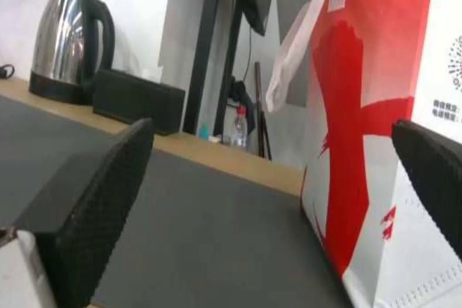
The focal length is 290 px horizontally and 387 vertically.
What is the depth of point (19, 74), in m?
0.91
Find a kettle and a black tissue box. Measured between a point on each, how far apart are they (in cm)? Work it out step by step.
Kettle: at (65, 64), depth ≈ 77.2 cm
Black tissue box: at (126, 98), depth ≈ 76.6 cm
Difference across the image ≈ 18.3 cm
Depth difference = 77.2 - 76.6 = 0.6 cm
Total distance = sqrt(difference across the image^2 + depth difference^2) = sqrt(18.3^2 + 0.6^2) = 18.3 cm
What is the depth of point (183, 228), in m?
0.36
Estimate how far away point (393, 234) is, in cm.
29.0
